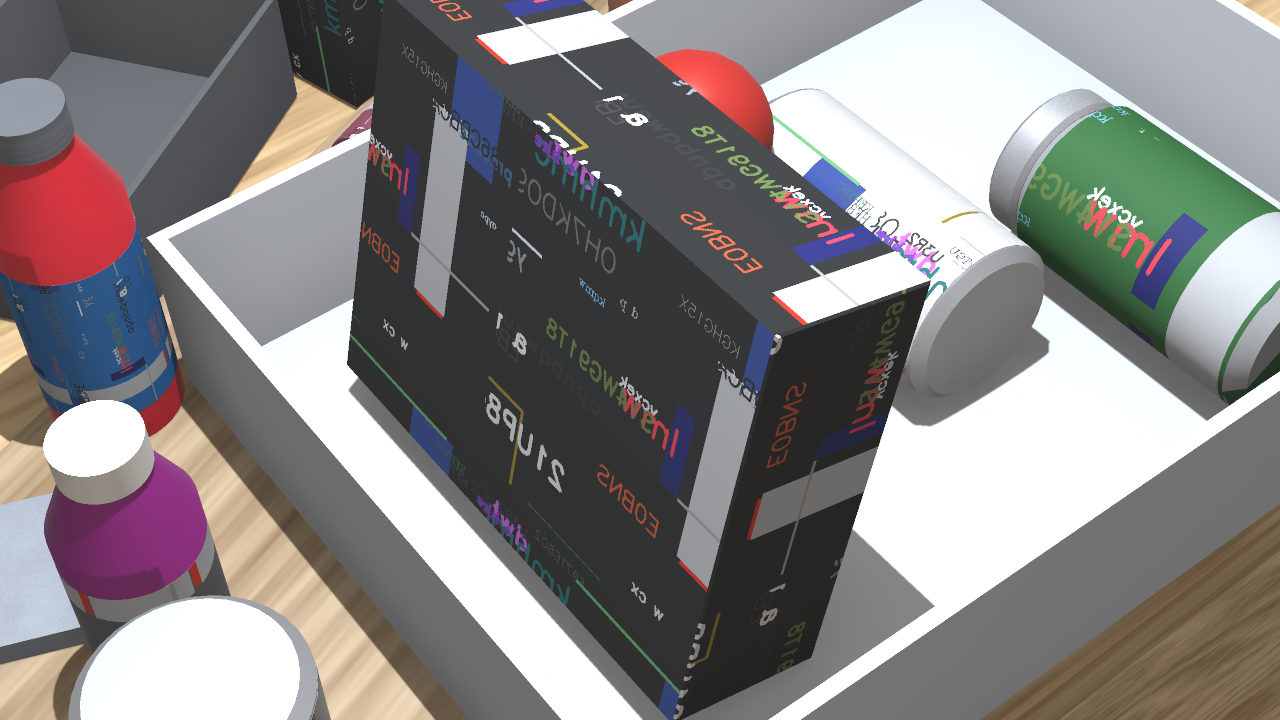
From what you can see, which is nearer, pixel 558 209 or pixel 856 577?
pixel 558 209

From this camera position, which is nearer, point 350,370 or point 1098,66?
point 350,370

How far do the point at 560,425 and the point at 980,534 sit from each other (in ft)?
0.53

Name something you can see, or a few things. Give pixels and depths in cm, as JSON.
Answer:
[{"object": "jar", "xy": [1148, 236], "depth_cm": 72.5}]

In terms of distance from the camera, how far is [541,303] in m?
0.64

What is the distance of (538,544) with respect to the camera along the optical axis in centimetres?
67.8

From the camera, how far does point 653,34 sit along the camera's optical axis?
32.21 inches

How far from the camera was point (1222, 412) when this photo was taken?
648 millimetres

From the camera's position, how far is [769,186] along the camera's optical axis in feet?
1.98

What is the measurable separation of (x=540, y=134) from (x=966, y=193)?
0.897 feet

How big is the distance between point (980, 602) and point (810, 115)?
233 mm

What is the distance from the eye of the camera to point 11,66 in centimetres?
87.2

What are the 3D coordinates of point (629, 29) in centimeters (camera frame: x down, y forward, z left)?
(-13.2, 80.7, 0.4)

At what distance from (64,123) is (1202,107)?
1.482ft

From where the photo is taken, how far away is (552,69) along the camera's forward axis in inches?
25.07

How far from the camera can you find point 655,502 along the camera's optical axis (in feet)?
2.02

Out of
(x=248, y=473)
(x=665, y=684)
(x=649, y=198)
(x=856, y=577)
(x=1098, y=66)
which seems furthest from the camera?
(x=1098, y=66)

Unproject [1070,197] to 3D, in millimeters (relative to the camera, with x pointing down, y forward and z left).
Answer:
(-60, 746, -159)
